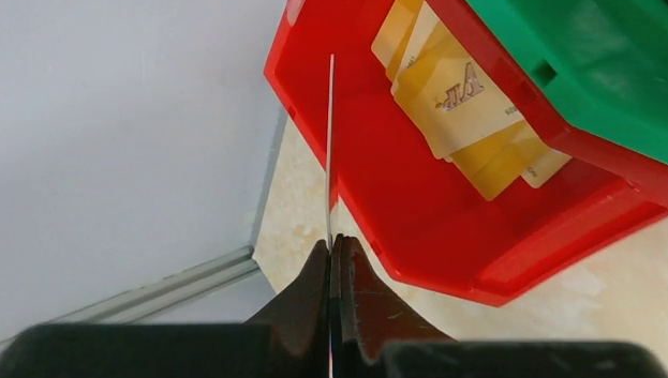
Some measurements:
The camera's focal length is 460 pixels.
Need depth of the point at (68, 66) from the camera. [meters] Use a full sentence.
The camera sees the point at (68, 66) at a depth of 0.294 meters.
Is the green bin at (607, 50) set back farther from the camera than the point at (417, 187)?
no
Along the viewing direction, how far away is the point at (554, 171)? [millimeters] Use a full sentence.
The point at (554, 171) lies at roughly 218 millimeters from the camera.
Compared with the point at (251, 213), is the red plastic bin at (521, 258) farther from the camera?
no
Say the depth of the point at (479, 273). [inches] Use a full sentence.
The range from the camera to the point at (479, 273) is 9.0 inches.
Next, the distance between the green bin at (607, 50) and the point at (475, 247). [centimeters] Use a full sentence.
The direct distance between the green bin at (607, 50) and the point at (475, 247) works out to 12.4 centimeters.
